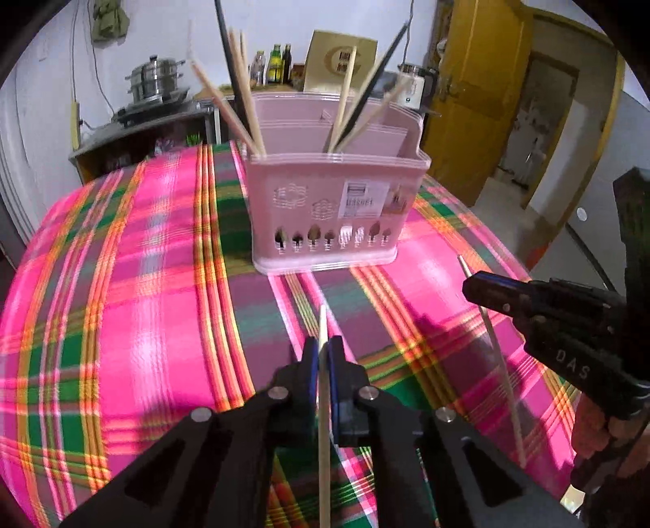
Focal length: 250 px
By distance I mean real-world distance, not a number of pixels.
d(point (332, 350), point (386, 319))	4.3 inches
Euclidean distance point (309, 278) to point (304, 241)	1.3 inches
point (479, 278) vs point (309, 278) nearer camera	Point (479, 278)
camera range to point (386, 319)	8.0 inches
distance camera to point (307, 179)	6.4 inches
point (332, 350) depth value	4.2 inches
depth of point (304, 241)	8.3 inches
